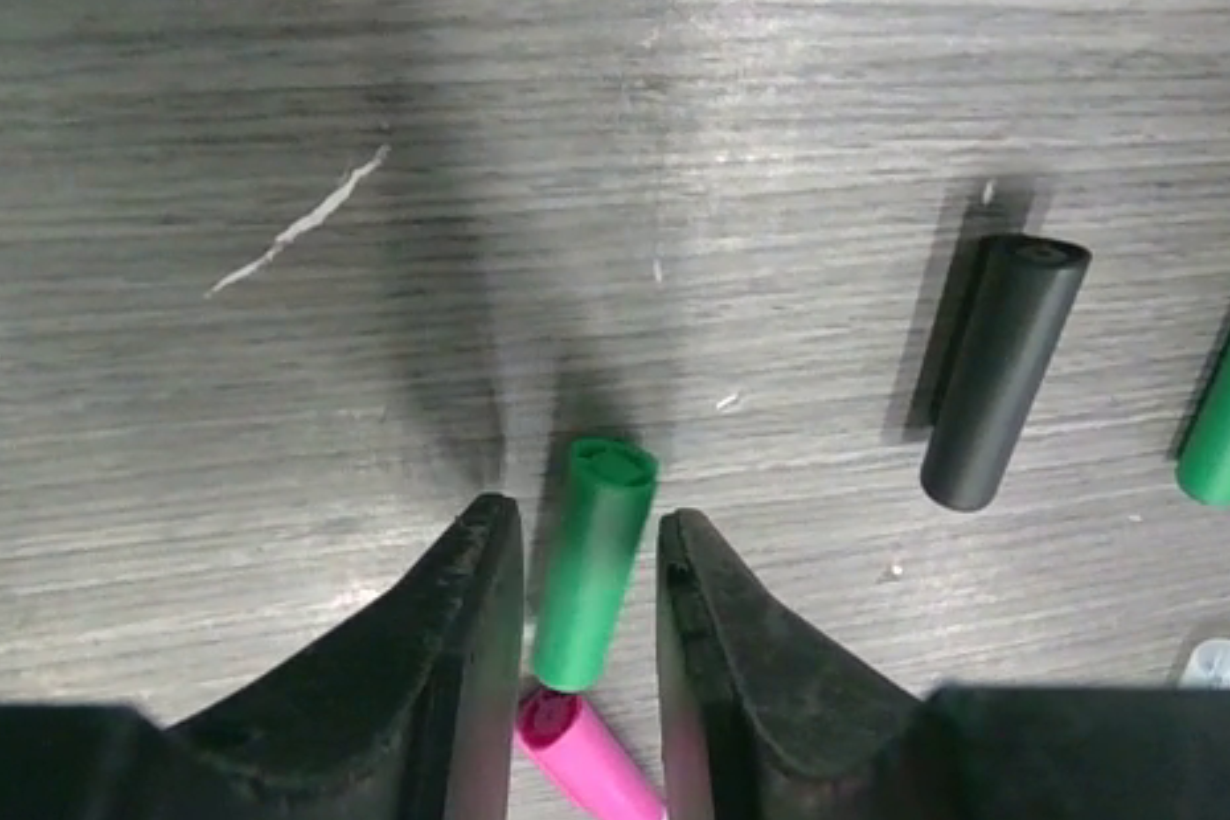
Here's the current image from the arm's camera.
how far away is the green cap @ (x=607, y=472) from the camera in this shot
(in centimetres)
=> 14.6 cm
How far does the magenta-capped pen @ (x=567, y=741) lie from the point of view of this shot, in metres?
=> 0.175 m
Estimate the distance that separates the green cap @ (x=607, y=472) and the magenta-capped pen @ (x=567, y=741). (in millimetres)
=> 53 mm
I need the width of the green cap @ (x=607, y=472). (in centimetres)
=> 1.1 cm
